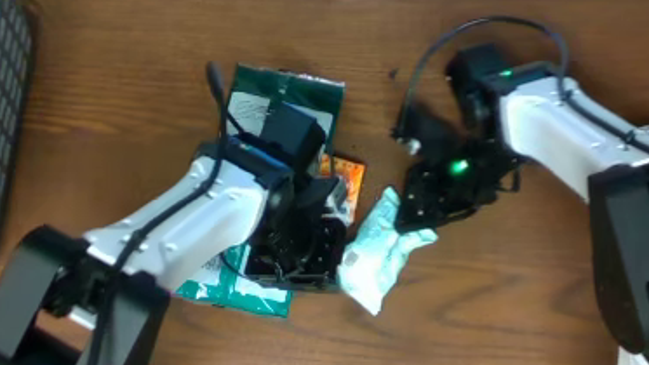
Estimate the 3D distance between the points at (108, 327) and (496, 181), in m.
0.482
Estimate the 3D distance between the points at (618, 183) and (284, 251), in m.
0.341
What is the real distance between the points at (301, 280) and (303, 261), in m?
0.031
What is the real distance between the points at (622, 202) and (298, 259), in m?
0.347
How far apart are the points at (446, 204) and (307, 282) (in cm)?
16.7
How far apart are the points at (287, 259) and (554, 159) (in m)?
0.272
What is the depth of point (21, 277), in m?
0.461
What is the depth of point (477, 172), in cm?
81.0
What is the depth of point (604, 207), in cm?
51.7
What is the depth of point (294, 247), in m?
0.763
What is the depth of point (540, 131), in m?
0.651
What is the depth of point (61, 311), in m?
0.503
